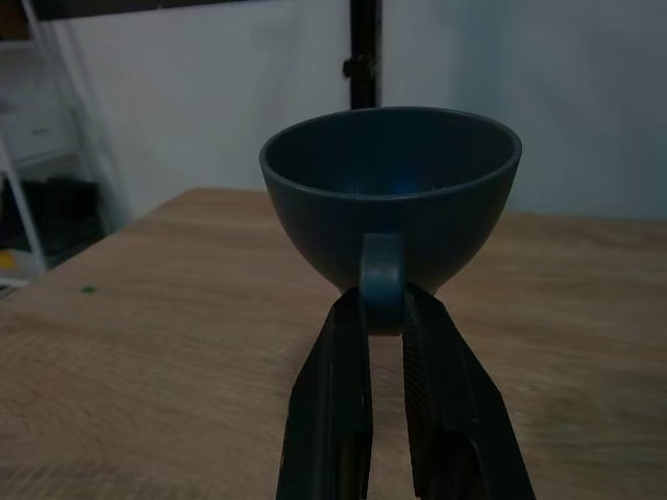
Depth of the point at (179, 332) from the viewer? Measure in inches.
12.9 inches, roughly.

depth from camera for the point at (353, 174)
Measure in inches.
7.5 inches from the camera.

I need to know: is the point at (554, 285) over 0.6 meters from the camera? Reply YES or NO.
NO

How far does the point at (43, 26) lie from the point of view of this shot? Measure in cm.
109.3 centimeters or so.

